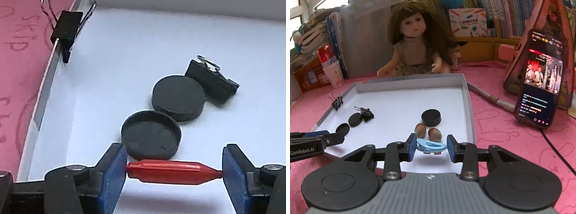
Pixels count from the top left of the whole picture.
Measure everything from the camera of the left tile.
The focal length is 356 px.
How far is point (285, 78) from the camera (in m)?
0.266
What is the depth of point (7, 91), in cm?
21.9
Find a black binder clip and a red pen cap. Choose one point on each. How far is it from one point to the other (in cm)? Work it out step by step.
Black binder clip: pixel (211, 78), depth: about 23.5 cm
Red pen cap: pixel (174, 171), depth: about 13.9 cm
Offset across the image: about 4.2 cm
Depth offset = 23.5 - 13.9 = 9.6 cm
Distance = sqrt(offset across the image^2 + depth offset^2) = sqrt(4.2^2 + 9.6^2) = 10.5 cm
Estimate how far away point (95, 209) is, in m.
0.096
